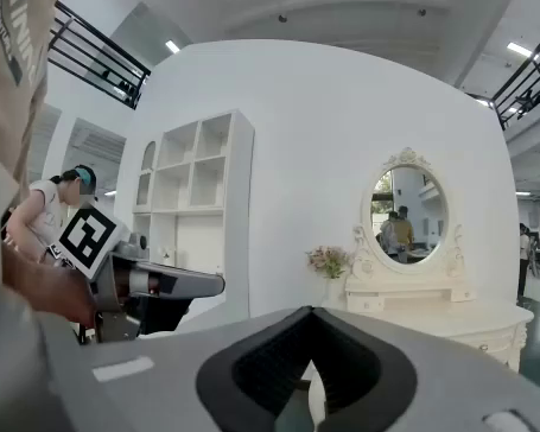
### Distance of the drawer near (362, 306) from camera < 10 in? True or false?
False.

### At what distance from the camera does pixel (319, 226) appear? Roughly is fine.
101 cm.

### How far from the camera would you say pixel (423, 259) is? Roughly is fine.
75 cm.

